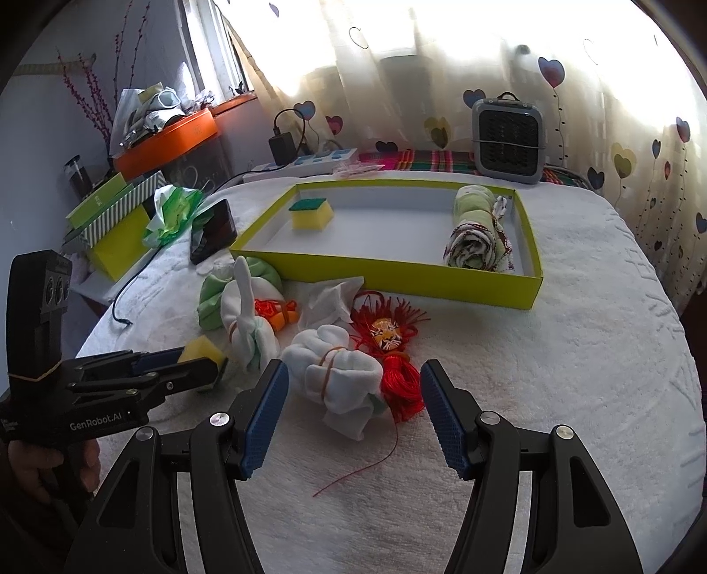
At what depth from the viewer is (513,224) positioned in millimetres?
247

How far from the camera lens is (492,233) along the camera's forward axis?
175 millimetres

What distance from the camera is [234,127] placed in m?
0.567

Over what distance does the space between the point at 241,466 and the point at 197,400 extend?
151mm

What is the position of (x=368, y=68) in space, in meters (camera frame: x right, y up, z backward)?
(0.031, 0.418, -0.369)

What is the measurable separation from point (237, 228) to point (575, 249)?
42.4cm

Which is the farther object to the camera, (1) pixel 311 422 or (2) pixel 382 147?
(2) pixel 382 147

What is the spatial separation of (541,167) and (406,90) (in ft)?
0.965

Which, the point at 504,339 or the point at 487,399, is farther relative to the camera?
the point at 504,339

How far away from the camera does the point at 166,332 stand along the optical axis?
0.241 m

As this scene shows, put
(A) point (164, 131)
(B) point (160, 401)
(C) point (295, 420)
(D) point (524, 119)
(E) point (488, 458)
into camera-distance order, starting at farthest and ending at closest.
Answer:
(A) point (164, 131) > (D) point (524, 119) > (C) point (295, 420) > (B) point (160, 401) > (E) point (488, 458)

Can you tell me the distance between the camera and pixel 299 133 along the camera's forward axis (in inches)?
20.64

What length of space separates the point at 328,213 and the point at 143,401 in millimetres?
264

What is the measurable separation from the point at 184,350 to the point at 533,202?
40.1cm

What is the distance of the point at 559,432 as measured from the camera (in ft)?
0.194

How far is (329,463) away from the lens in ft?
0.442

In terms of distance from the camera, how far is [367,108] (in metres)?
0.443

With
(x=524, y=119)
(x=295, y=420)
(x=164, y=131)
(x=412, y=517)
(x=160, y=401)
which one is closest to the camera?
(x=412, y=517)

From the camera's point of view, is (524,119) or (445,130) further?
(445,130)

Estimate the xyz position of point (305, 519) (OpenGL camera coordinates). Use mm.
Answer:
(-25, -123, -111)

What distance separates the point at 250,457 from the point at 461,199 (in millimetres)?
243

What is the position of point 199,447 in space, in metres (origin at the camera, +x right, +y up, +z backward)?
(-0.043, -0.043, -0.059)

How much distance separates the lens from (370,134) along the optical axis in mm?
498
